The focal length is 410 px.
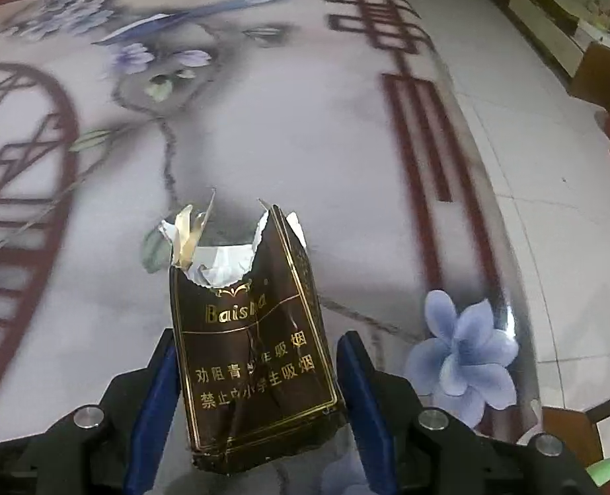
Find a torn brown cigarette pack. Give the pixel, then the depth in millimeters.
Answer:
(254, 358), 113 millimeters

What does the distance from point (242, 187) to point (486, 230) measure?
13.5cm

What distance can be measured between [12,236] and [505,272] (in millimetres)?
264

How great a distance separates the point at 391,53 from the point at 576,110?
6.893 feet

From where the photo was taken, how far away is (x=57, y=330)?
155 mm

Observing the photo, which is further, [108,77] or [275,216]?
[108,77]

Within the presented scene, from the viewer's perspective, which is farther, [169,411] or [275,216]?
[275,216]

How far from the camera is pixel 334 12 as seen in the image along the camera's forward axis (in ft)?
1.139

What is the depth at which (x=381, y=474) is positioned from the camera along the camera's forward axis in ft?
0.233

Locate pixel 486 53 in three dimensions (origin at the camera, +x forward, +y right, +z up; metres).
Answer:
(1.928, 1.041, 1.068)

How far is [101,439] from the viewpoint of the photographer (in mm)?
67

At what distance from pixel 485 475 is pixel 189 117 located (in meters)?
0.241

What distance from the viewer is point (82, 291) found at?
0.549ft

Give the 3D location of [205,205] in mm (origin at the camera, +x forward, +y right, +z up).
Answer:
(201, -50, 21)

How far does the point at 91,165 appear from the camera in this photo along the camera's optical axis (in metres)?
0.211

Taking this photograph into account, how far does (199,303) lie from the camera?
0.119m

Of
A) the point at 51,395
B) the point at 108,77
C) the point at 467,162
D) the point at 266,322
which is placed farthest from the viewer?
the point at 108,77

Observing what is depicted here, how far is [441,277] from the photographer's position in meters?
0.190
